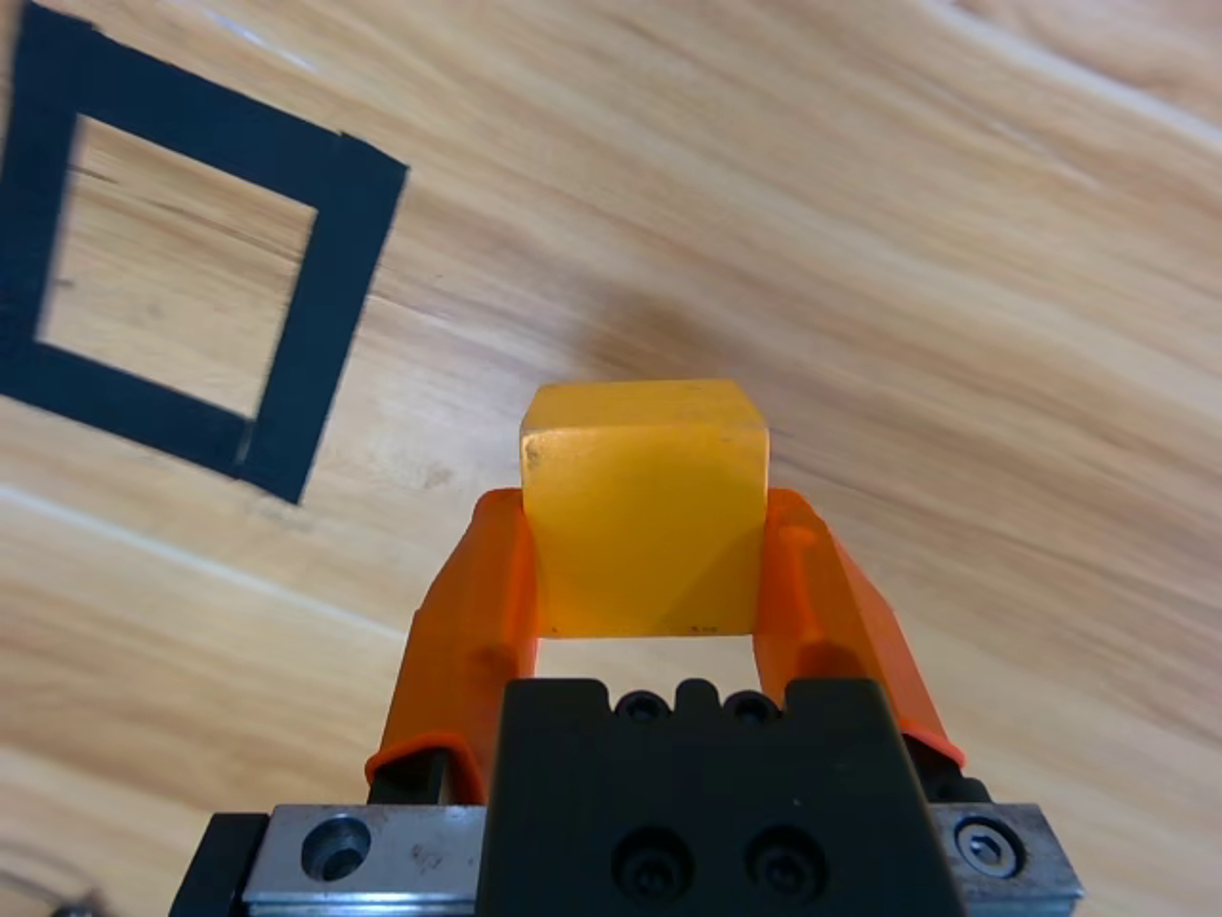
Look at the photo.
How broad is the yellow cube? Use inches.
1.6 in
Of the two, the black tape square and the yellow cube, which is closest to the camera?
The yellow cube
